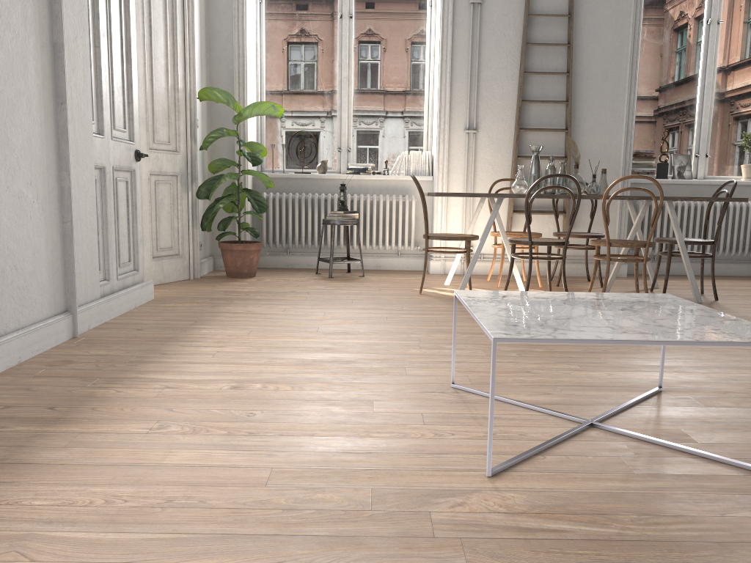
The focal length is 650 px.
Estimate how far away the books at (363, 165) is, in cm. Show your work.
Opposite edges: (347, 165), (375, 165)
Real size ≈ 27.7 cm
Size in the image = 375 - 347 = 28 px
Distance = focal length * real size / size in the image = 650 * 27.7 / 28 = 643.0 cm
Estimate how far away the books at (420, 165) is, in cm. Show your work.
Opposite edges: (421, 152), (420, 175)
Real size ≈ 24.0 cm
Size in the image = sqrt((421 - 420)^2 + (175 - 152)^2) = 23 px
Distance = focal length * real size / size in the image = 650 * 24.0 / 23 = 678.3 cm
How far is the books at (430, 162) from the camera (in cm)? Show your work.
Opposite edges: (429, 151), (431, 175)
Real size ≈ 25.0 cm
Size in the image = sqrt((431 - 429)^2 + (175 - 151)^2) = 24 px
Distance = focal length * real size / size in the image = 650 * 25.0 / 24 = 677.1 cm
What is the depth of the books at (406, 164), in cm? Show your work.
Opposite edges: (407, 151), (406, 175)
Real size ≈ 23.9 cm
Size in the image = sqrt((407 - 406)^2 + (175 - 151)^2) = 24 px
Distance = focal length * real size / size in the image = 650 * 23.9 / 24 = 647.3 cm
